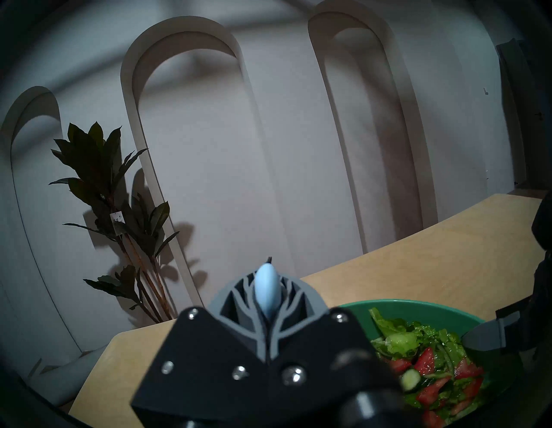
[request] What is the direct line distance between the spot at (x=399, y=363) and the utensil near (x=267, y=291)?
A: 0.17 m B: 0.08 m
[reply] A
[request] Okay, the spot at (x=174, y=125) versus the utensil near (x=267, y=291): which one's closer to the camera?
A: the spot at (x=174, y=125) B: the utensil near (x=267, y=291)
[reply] B
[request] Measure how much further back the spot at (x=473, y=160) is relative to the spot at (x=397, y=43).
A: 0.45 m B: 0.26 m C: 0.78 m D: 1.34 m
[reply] B
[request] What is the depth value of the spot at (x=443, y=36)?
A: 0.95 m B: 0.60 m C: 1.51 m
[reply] C
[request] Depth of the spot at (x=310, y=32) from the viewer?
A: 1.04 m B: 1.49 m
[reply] B
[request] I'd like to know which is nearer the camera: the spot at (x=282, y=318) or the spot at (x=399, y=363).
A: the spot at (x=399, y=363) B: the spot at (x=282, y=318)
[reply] B
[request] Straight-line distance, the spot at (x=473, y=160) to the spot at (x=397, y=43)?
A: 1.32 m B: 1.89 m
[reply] A
